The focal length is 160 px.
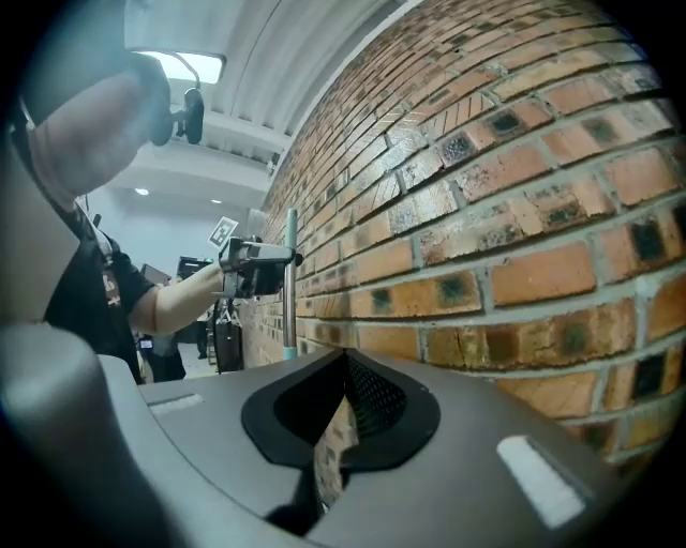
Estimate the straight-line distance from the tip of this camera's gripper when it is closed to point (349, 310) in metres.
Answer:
0.20

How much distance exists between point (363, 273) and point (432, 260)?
12.4 cm

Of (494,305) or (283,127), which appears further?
(283,127)

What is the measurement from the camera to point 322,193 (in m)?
0.45

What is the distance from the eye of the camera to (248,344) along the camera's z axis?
1.68 metres

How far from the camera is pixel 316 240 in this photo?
0.45 metres

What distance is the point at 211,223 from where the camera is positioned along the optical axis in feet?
14.35

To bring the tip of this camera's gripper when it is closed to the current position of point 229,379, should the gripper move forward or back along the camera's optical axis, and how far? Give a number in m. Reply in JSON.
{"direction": "back", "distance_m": 0.055}

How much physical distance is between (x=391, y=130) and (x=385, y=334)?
0.38m

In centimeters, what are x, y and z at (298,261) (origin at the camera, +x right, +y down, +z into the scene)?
(-8.9, -1.8, 30.1)

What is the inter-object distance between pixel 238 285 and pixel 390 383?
310 millimetres

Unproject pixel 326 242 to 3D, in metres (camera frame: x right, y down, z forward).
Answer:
(-0.047, -0.072, 0.399)

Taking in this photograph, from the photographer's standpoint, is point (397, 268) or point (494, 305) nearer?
point (494, 305)

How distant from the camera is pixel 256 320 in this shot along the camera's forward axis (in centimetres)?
116.5

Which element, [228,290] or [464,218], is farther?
[228,290]

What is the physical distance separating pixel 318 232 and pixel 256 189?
1.56m

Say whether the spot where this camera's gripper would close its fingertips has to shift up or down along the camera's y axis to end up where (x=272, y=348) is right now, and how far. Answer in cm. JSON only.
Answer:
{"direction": "down", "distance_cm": 34.5}

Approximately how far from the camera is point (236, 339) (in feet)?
7.27

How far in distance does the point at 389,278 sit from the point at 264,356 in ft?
3.42

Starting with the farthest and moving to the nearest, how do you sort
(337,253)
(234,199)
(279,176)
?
(234,199) → (279,176) → (337,253)

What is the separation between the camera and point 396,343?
0.22m

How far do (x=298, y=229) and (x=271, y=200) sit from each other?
34.36 inches

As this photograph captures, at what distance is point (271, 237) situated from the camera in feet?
3.16

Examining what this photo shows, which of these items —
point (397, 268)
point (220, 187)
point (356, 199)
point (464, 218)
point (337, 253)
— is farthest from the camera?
point (220, 187)

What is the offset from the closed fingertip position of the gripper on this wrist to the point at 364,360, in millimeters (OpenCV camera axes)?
(19, 0, -18)

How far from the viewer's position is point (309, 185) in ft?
1.80

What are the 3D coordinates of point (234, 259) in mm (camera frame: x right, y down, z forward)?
(-204, -21, 264)
